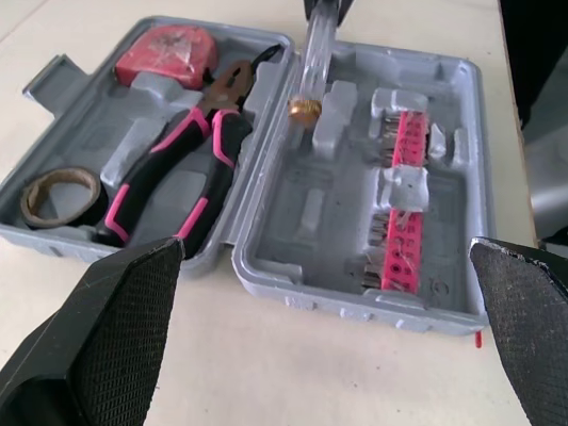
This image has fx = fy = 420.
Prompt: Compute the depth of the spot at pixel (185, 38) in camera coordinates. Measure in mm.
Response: roughly 295mm

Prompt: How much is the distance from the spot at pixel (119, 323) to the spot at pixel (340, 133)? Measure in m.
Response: roughly 0.201m

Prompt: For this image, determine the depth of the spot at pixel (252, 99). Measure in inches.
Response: roughly 10.4in

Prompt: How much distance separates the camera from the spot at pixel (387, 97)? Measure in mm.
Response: roughly 267mm

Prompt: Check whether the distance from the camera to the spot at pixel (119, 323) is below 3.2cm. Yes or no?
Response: no

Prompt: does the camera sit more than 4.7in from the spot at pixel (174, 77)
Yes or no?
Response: yes

